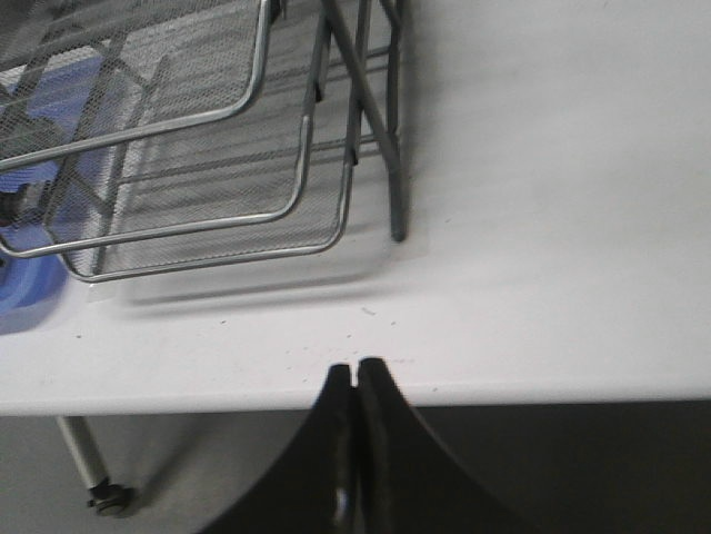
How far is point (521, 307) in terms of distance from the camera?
13.36 inches

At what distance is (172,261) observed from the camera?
0.44 metres

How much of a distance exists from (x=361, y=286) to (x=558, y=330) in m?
0.13

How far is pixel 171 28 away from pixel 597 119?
11.31 inches

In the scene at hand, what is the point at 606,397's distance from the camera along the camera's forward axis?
30.6 centimetres

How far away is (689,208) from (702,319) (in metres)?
0.07

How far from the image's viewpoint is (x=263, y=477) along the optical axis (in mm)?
73

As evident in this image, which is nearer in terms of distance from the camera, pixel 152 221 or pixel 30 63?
pixel 30 63

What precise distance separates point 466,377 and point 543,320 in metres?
0.06

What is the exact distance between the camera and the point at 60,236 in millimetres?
443

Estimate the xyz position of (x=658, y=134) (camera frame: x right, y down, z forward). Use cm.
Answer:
(20.1, -7.9, 36.3)

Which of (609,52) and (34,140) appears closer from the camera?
(34,140)

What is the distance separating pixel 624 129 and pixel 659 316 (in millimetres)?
135

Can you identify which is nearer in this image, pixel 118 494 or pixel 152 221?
pixel 152 221

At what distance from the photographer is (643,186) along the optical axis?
34.9 centimetres

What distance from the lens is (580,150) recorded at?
377 mm

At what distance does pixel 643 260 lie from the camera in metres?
0.33

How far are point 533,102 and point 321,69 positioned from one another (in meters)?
0.18

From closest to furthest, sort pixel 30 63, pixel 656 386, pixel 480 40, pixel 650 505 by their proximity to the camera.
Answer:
1. pixel 656 386
2. pixel 30 63
3. pixel 480 40
4. pixel 650 505

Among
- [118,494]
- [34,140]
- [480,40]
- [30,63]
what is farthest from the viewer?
[118,494]

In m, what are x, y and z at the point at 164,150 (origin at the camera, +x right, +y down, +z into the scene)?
(-0.178, -0.098, 0.523)

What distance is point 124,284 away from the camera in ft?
1.56

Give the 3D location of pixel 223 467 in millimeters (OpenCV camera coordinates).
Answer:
(-285, 474, 1224)
